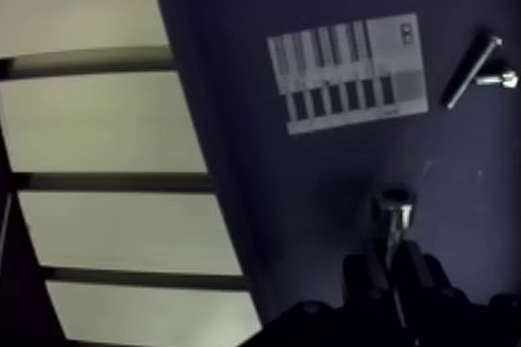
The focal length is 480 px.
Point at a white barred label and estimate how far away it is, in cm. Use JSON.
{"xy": [346, 74], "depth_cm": 15.7}
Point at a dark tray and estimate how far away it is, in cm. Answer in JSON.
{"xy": [239, 163], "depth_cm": 17.3}
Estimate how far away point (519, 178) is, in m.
0.180
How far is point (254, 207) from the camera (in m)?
0.182
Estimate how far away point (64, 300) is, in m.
0.216
